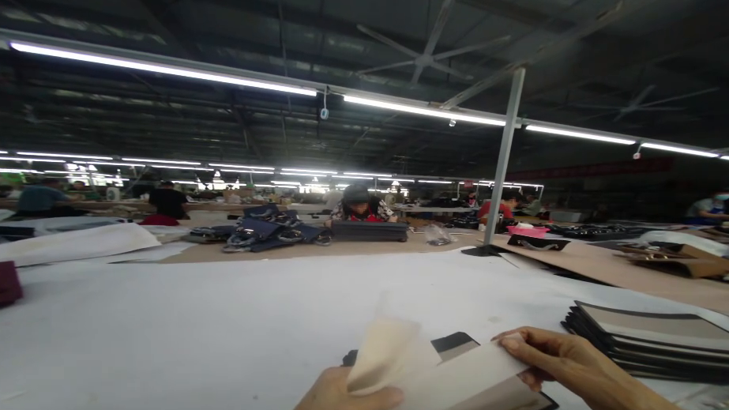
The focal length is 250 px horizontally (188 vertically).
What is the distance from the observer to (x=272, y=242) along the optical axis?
3.815ft

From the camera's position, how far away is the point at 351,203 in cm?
163.5

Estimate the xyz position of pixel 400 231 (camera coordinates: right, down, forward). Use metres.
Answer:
(0.226, 0.229, 1.496)

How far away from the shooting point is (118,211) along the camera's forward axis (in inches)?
178.13

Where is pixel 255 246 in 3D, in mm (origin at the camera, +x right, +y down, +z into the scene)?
(-489, 258, 1106)

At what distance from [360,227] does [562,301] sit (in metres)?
1.07

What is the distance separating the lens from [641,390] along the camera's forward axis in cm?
14.9

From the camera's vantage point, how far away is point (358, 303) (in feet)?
1.83

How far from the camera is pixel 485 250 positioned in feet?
3.65

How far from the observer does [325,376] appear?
0.20 metres

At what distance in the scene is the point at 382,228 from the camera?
1490mm

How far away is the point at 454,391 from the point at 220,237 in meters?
1.40

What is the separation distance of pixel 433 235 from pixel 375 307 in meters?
0.96

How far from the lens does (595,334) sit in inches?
14.47

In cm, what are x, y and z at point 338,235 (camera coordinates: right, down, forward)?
(-14.6, 24.5, 142.6)

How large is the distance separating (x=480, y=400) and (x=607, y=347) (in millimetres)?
317
